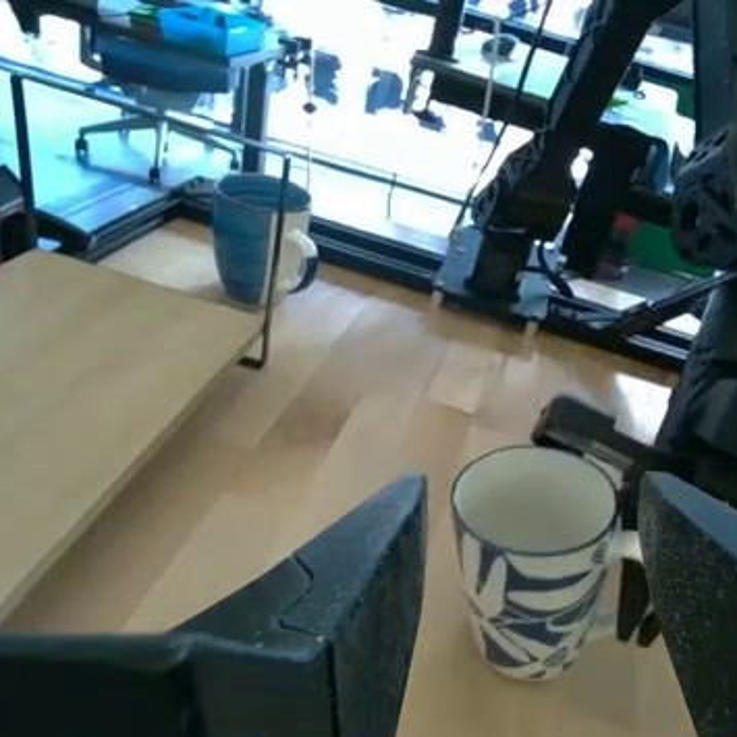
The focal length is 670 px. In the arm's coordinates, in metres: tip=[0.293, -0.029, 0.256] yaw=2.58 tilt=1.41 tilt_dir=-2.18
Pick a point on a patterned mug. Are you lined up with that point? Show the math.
Patterned mug: pixel (534, 609)
Spot straight below the gripper: below the picture
Error right in the picture ≈ 0.072 m
Error up in the picture ≈ 0.145 m
Picture right, in the arm's axes = (cos(yaw), sin(yaw)) = (cos(2.58), sin(2.58)) = (-0.846, 0.533)
Picture up, in the arm's axes = (-sin(yaw), cos(yaw)) = (-0.533, -0.846)
Move = error right · picture right + error up · picture up = 0.072 · (-0.846, 0.533) + 0.145 · (-0.533, -0.846) = (-0.138, -0.084) m
Goal = tip + move = (0.293, -0.029) + (-0.138, -0.084) = (0.155, -0.113) m
Length of the move = √((-0.138)² + (-0.084)²) = 0.162 m
Lined up (within 0.02 m)? 0.162 ≥ 0.02, so no
